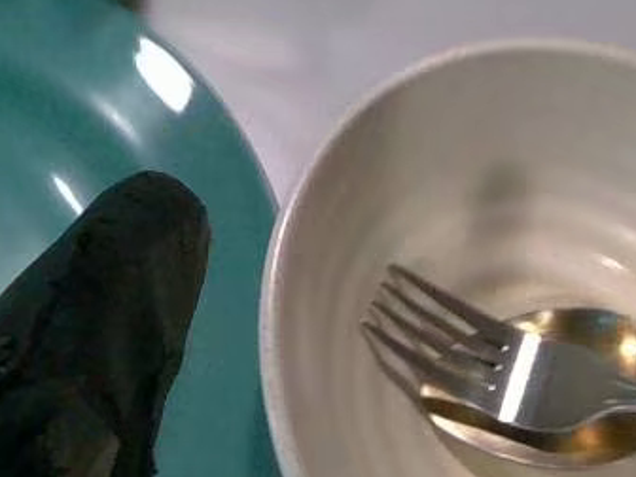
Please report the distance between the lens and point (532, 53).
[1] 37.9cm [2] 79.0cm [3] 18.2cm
[3] 18.2cm
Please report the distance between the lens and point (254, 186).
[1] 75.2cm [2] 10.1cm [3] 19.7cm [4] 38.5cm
[3] 19.7cm
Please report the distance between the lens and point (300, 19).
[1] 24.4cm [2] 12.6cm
[1] 24.4cm
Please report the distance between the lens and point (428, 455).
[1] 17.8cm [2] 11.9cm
[1] 17.8cm
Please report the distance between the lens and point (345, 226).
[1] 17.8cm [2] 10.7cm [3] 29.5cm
[1] 17.8cm
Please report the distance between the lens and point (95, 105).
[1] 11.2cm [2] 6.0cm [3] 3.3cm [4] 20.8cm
[4] 20.8cm
